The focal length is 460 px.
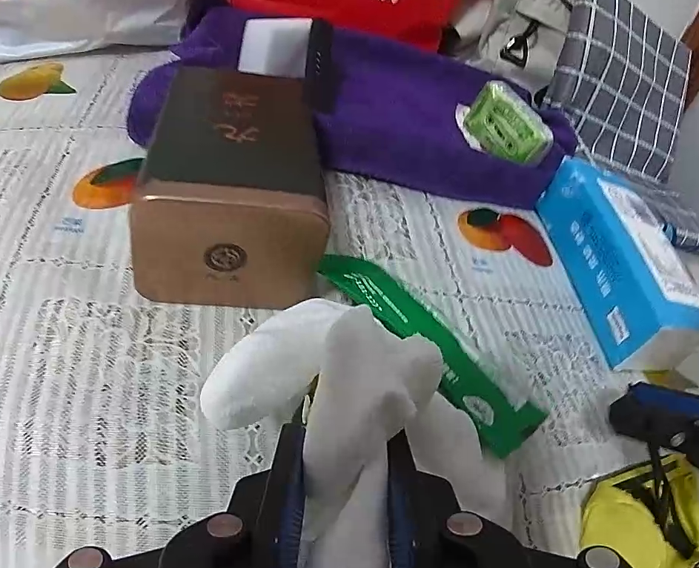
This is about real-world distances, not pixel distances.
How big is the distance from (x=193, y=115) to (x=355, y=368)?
148 millimetres

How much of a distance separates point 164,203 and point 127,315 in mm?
62

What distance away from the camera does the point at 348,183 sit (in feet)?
0.973

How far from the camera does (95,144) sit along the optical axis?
9.98 inches

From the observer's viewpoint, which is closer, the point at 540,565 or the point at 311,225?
the point at 540,565

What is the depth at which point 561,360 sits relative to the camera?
0.836 ft

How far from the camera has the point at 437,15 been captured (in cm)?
41.6

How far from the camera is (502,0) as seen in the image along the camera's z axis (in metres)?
0.420

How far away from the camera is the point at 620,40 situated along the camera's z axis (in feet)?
1.310

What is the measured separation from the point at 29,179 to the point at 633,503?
379mm

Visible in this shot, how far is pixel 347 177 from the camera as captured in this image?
300mm

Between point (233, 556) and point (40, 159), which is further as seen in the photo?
point (40, 159)

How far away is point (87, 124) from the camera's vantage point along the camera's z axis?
263 millimetres

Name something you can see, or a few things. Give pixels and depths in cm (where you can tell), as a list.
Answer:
- checked cushion [623, 67]: 41.8 cm
- purple towel [408, 119]
- gold tin [230, 208]: 16.5 cm
- white block [275, 45]: 31.8 cm
- small green pack [505, 127]: 35.9 cm
- green packet [468, 385]

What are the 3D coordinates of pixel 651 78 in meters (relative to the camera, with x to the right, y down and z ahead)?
(0.386, -0.274, 0.450)

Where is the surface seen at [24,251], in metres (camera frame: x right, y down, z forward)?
(-0.164, -0.020, 0.189)

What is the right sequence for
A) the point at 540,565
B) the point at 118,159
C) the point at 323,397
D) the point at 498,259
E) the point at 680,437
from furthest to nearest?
the point at 498,259
the point at 118,159
the point at 680,437
the point at 323,397
the point at 540,565

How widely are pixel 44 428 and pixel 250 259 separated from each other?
110 mm
